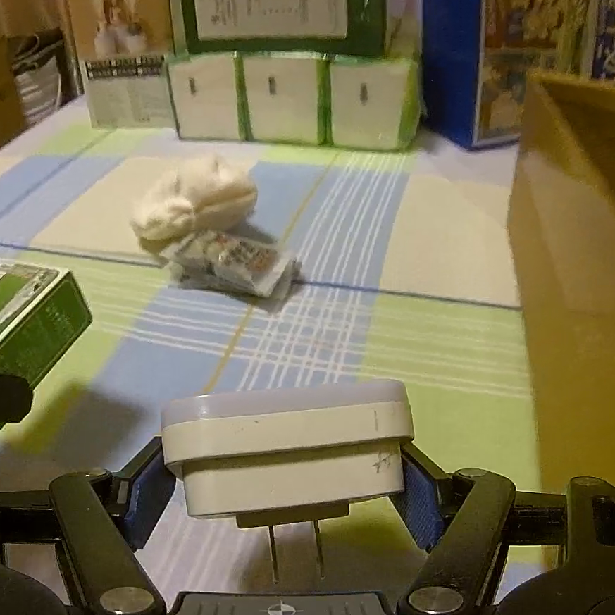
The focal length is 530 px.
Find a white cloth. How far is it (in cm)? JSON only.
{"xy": [205, 191], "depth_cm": 35.3}
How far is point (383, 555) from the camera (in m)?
0.203
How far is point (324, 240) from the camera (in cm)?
38.4
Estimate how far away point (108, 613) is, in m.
0.054
